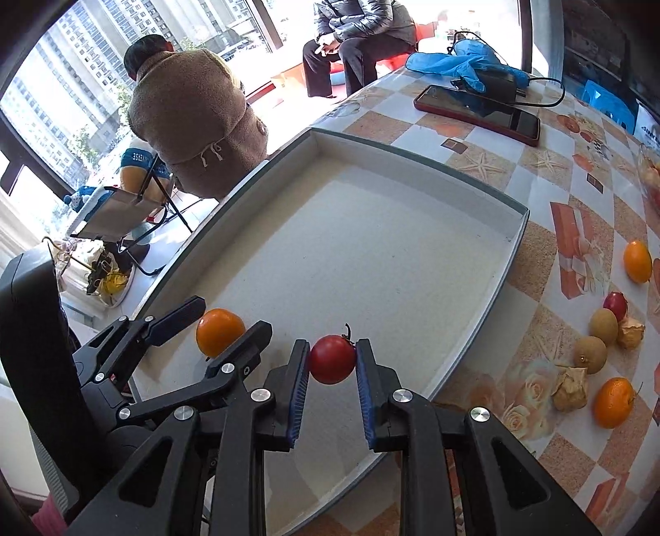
Operator: What's the depth of the surface at (150, 243) in this frame?
a. 123.3 centimeters b. 57.8 centimeters c. 39.6 centimeters d. 84.4 centimeters
Robot: a. 123.3 centimeters
Operator: The surface at (297, 346) from the surface at (339, 201), distance?
a. 8.2 centimeters b. 14.0 centimeters
Robot: b. 14.0 centimeters
Operator: Roughly how far is the surface at (430, 383) from the surface at (488, 208) in the actual scene?
a. 8.1 centimeters b. 12.5 centimeters
Robot: b. 12.5 centimeters
